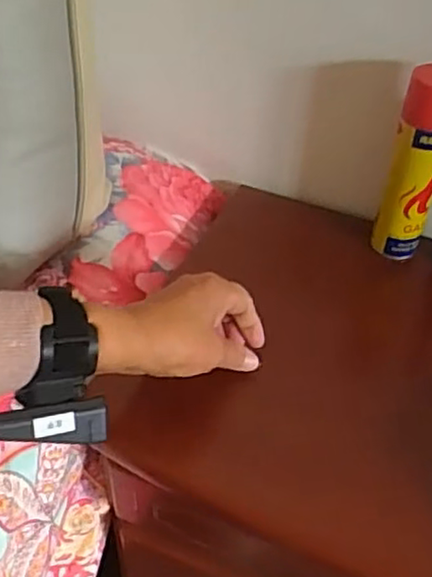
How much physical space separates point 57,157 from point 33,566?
1.091 ft

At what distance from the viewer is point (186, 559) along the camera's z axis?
57.7cm

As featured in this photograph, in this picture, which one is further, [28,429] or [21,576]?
[21,576]

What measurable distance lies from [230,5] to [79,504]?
0.54 meters

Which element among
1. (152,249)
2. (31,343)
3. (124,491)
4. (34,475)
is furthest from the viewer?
(152,249)

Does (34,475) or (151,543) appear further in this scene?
(151,543)

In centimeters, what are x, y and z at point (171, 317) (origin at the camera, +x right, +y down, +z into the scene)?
(-2.9, 1.9, 43.1)

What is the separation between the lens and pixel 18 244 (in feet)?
1.78

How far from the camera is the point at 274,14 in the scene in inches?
27.78

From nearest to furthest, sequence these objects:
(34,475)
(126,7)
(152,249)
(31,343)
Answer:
(31,343), (34,475), (152,249), (126,7)

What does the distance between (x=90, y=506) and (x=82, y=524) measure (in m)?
0.02

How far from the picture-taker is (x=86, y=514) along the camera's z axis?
0.61 metres

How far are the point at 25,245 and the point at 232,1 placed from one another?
0.36 meters

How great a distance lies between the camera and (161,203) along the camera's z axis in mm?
655

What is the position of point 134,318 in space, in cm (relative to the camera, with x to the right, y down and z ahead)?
(-5.2, 1.9, 42.0)

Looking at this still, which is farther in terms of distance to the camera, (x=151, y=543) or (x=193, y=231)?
(x=193, y=231)

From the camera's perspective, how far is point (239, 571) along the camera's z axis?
54.6cm

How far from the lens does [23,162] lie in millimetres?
532

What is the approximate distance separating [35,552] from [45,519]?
2.9 cm

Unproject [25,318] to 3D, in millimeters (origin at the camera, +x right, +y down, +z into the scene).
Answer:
(-108, 17, 376)

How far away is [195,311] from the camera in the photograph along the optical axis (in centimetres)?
44.1

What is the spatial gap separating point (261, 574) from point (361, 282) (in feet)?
0.91

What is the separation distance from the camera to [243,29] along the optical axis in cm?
72.8
